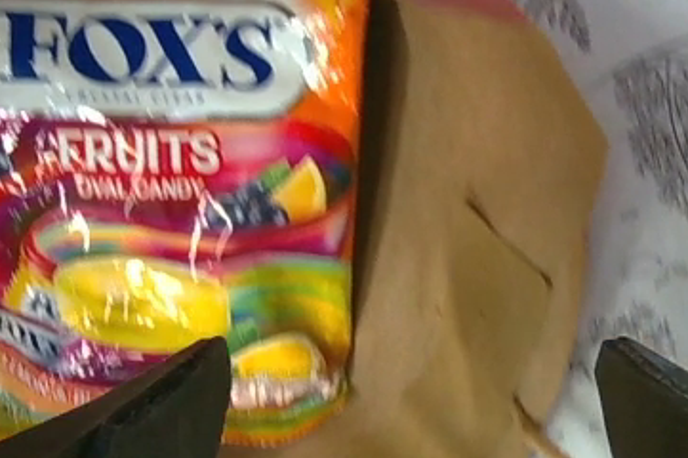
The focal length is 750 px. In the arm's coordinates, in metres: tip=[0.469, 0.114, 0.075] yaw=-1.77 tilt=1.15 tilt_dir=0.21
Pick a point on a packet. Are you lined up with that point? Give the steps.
Packet: pixel (132, 102)
Where the gripper would land if lowered straight down: (563, 357)
Gap right in the image ≈ -0.084 m
Gap up in the image ≈ 0.068 m
Image right, in the arm's axes = (cos(yaw), sin(yaw)) = (cos(-1.77), sin(-1.77)) = (-0.198, -0.980)
Image up, in the arm's axes = (-sin(yaw), cos(yaw)) = (0.980, -0.198)
Move = gap right × image right + gap up × image up = -0.084 × (-0.198, -0.980) + 0.068 × (0.980, -0.198) = (0.083, 0.069) m
New position = tip + move = (0.469, 0.114) + (0.083, 0.069) = (0.552, 0.183) m
Length of the move = √(0.083² + 0.069²) = 0.108 m
Lined up (within 0.02 m)? 0.108 ≥ 0.02, so no
